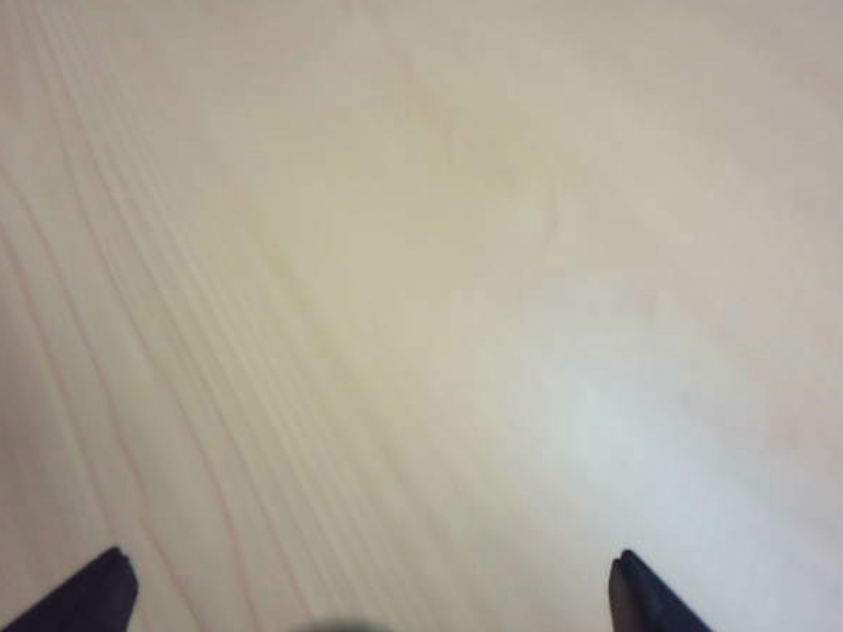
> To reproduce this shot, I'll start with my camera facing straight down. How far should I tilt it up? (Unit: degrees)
~35°
